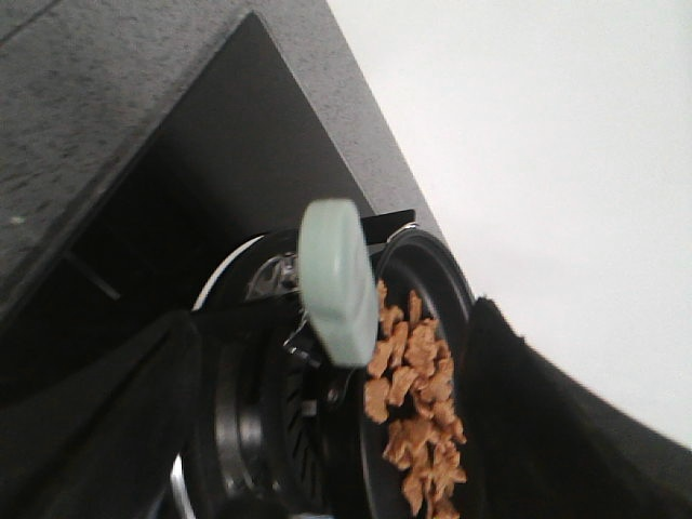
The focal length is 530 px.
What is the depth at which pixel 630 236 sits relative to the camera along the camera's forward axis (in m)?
0.50

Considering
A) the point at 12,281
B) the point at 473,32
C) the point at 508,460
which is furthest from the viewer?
the point at 473,32

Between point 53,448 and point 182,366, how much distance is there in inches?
1.42

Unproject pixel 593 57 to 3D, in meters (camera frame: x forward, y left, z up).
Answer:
(0.389, -0.179, 0.129)

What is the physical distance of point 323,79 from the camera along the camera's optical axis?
0.39 meters

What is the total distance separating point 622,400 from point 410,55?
566mm

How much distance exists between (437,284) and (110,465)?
243 millimetres

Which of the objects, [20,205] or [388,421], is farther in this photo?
[388,421]

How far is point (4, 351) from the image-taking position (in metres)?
0.17

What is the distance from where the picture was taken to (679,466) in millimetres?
66

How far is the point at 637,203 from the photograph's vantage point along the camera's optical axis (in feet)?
1.55

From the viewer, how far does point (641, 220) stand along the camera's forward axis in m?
0.48

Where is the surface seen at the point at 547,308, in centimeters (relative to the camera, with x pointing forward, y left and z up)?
(61.5, -23.2, -8.4)

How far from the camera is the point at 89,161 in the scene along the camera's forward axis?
20.9 cm

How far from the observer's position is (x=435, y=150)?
0.49 meters

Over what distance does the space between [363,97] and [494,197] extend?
165 millimetres

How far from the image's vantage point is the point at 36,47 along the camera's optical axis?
197mm

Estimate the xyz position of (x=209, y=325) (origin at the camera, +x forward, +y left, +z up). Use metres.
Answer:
(0.205, 0.053, -0.035)

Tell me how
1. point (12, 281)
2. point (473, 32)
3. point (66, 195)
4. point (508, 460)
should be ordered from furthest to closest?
point (473, 32), point (66, 195), point (12, 281), point (508, 460)

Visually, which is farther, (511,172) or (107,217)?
(511,172)

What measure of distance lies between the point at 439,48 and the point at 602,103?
133 millimetres

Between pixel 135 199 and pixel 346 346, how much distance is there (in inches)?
4.90

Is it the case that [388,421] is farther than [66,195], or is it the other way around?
[388,421]
